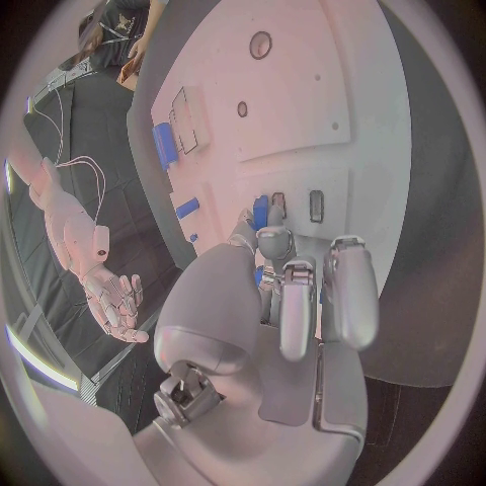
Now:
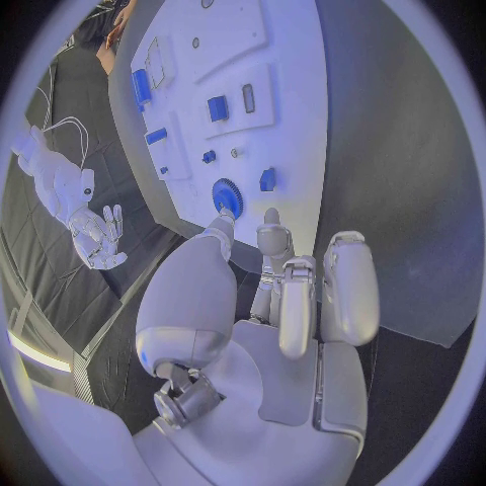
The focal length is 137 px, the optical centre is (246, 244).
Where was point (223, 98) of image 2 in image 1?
[279, 196]
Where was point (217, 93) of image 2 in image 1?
[271, 187]
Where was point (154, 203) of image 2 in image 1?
[176, 252]
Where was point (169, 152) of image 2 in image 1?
[201, 223]
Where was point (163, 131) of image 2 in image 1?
[195, 202]
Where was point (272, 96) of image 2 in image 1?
[345, 211]
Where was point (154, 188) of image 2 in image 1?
[178, 241]
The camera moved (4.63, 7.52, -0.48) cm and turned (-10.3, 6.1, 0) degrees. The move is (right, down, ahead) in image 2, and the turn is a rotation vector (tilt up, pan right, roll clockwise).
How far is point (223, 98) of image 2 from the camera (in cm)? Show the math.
Same point in image 1: (279, 196)
Lens distortion: too large to triangulate
Depth ≈ 12.2 cm
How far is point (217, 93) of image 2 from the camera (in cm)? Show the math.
Same point in image 1: (271, 187)
Lens distortion: too large to triangulate
Depth ≈ 12.5 cm
